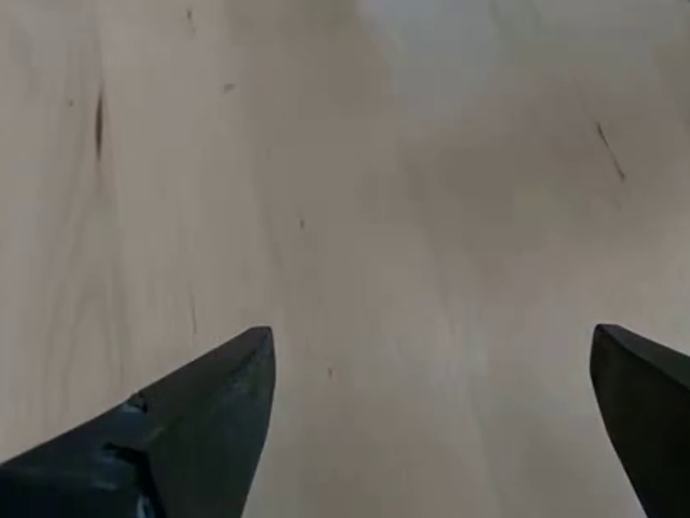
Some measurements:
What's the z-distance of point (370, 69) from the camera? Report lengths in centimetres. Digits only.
18.8
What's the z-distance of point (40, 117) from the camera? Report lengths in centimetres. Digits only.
19.7
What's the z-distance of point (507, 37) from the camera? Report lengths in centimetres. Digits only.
18.6
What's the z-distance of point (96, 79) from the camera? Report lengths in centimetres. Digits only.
20.0
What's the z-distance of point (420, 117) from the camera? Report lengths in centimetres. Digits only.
18.1
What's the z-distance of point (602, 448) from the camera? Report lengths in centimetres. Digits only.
14.4
